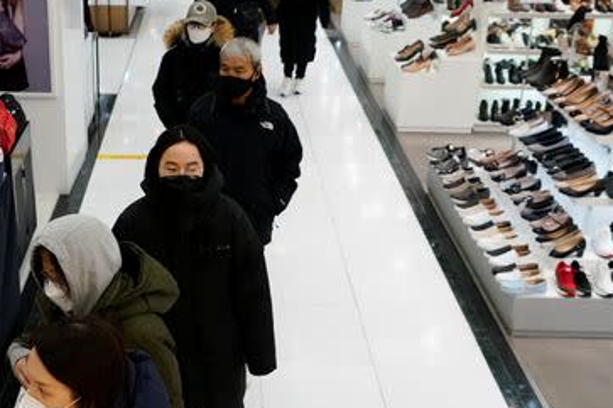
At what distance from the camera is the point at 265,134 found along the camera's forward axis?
4197 mm

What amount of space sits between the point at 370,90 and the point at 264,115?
5792 millimetres

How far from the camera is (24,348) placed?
2.21m

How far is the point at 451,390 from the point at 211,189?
7.61ft

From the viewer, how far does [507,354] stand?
5.19 m

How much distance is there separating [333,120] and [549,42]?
228 cm

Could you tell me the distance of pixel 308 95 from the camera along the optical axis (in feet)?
31.3

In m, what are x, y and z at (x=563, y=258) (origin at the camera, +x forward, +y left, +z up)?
(5.66, -1.54, -0.33)

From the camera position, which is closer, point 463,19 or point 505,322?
point 505,322

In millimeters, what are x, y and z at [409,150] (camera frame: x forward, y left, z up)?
(8201, -909, 483)

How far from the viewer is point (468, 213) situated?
6316 millimetres

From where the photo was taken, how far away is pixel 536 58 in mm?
9072

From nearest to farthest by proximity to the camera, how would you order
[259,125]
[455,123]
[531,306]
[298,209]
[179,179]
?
[179,179], [259,125], [531,306], [298,209], [455,123]

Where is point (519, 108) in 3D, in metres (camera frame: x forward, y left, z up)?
(8.79, -1.99, 0.91)

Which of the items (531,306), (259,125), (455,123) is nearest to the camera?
(259,125)

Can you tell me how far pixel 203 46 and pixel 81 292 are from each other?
3.09 m

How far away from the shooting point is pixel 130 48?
11.0m

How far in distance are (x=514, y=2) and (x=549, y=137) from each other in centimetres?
347

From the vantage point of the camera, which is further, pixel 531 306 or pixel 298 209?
pixel 298 209

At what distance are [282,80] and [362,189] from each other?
305 centimetres

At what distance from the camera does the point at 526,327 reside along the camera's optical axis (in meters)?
5.40

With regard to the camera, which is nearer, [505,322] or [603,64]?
[505,322]

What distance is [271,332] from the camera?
10.9 feet
